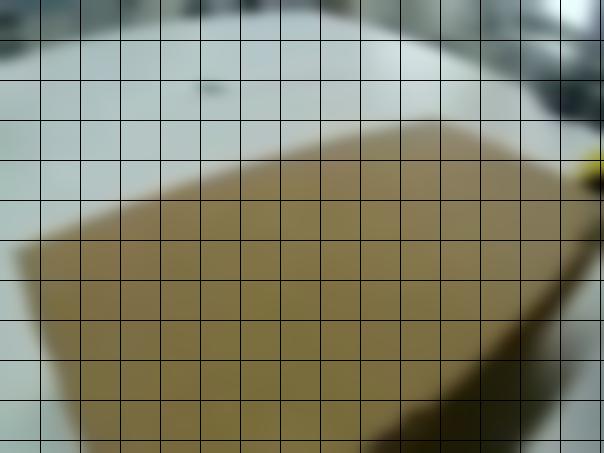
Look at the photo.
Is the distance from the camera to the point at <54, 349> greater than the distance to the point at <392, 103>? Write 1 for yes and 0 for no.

0

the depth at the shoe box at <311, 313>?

approximately 126 mm

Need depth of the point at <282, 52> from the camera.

approximately 773 mm

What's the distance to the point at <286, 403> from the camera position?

approximately 102 mm

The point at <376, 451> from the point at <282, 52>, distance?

approximately 785 mm

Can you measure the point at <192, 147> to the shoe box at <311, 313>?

approximately 345 mm

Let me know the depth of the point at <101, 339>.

approximately 116 mm

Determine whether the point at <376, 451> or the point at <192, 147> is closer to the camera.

the point at <376, 451>

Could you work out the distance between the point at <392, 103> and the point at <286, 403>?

approximately 565 mm

